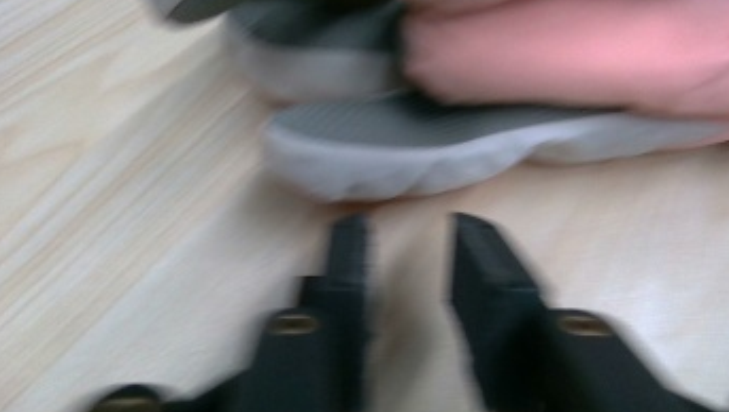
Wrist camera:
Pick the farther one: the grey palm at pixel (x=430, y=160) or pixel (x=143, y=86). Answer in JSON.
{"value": "pixel (x=143, y=86)"}
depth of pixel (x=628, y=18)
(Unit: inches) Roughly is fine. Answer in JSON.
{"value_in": 5}
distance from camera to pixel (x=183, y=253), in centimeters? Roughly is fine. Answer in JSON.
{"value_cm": 13}
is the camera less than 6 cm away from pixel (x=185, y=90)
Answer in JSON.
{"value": false}
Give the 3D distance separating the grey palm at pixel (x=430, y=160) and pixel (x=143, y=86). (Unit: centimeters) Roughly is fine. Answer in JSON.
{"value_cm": 10}
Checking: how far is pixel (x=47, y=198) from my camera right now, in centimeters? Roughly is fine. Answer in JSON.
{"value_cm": 13}
